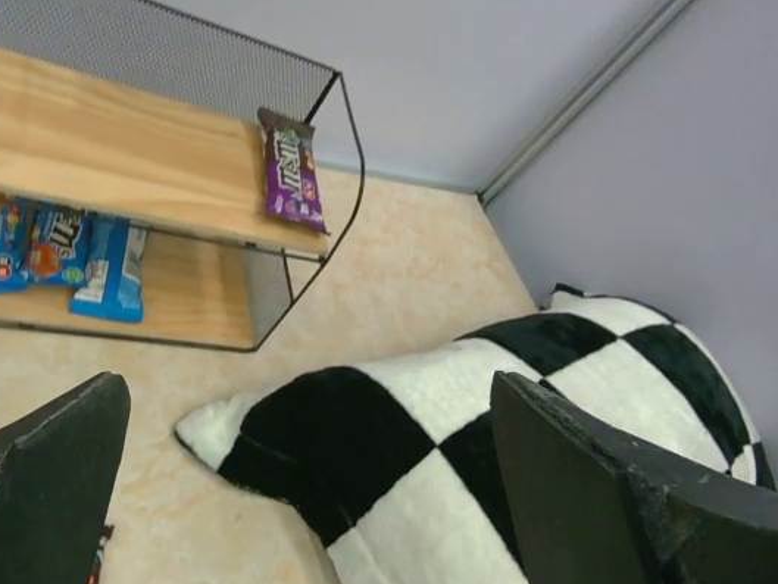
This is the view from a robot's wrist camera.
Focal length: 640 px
| the purple candy bag located at <290, 193> left-right offset | 16 millimeters left |
| TCP to the purple candy bag located at <290, 193> along tool axis | 339 millimeters |
